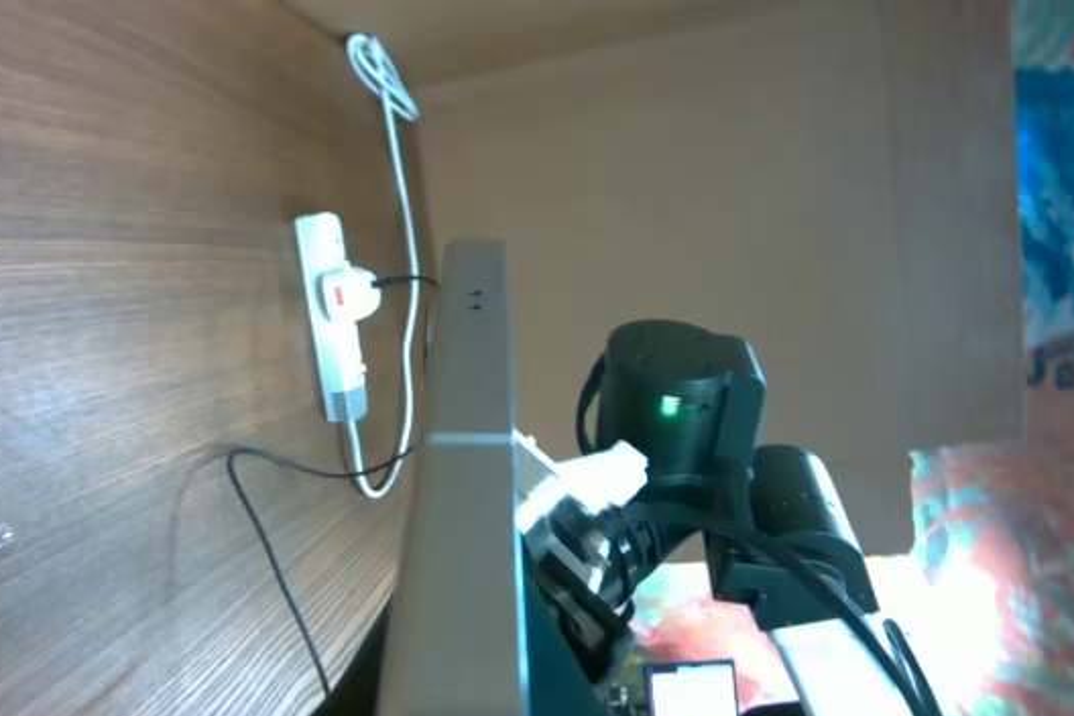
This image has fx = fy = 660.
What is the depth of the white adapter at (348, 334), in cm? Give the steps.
Real span ~ 20.5 cm
Edge pixels: (329, 214), (362, 416)
Span in the image = sqrt((362 - 329)**2 + (416 - 214)**2) = 205 px
Depth = focal length * real span / span in the image = 660 * 20.5 / 205 = 66.0 cm
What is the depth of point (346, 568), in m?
0.658
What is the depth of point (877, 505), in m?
0.906
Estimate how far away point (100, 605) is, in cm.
37.4
